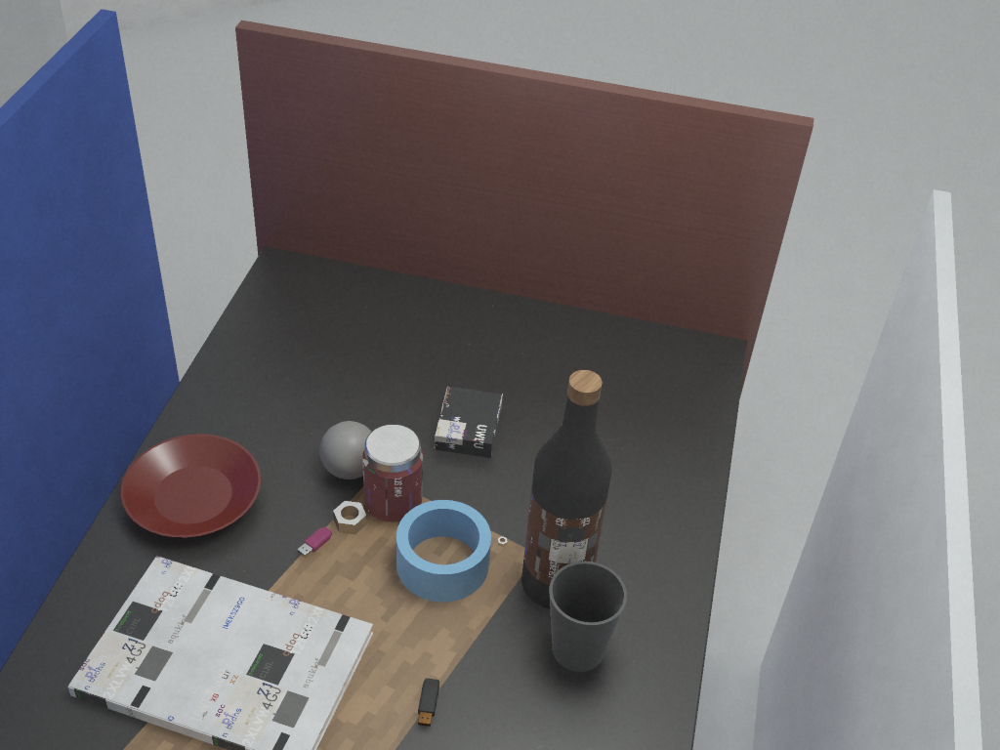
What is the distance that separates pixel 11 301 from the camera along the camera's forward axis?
4.704 feet

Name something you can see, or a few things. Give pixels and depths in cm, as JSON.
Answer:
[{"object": "bottle", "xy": [567, 491], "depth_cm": 117.4}, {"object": "jar", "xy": [392, 472], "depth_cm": 131.6}]

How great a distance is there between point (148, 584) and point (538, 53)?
2.66 m

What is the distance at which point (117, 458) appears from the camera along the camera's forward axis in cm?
181.0

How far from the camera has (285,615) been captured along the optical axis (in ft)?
4.13

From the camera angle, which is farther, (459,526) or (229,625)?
(459,526)

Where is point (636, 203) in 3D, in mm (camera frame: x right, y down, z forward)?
(169, -213, 1530)

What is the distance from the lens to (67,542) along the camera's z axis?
1.71m

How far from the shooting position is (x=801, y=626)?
1.77 m

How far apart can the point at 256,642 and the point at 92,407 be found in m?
0.60

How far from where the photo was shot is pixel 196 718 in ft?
3.84

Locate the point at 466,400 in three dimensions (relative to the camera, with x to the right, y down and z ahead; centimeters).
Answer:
(-4.1, 3.1, 148.7)

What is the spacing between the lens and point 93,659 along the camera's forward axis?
1.21 meters

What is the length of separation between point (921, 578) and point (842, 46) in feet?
9.74

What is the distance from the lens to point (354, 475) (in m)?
1.39

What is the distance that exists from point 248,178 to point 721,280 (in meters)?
1.80

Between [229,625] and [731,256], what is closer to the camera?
[229,625]
